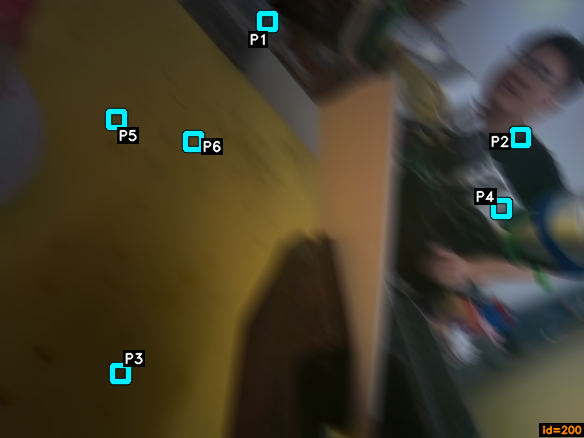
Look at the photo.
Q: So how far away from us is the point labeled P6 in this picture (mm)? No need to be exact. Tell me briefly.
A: It's 225 millimetres away.
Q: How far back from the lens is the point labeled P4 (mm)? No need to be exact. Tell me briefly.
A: Its depth is about 377 millimetres.
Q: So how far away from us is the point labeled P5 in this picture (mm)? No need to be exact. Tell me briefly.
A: The depth is 181 millimetres.
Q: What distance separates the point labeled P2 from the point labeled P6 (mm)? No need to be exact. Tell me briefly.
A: Roughly 975 millimetres.
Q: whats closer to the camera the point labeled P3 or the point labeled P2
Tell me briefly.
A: The point labeled P3 is closer to the camera.
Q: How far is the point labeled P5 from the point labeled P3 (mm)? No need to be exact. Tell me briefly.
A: Estimated: 124 millimetres.
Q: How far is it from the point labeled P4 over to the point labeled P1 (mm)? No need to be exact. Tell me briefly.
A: My estimate is 313 millimetres.
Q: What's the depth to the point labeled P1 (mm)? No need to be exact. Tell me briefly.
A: Its depth is about 373 millimetres.
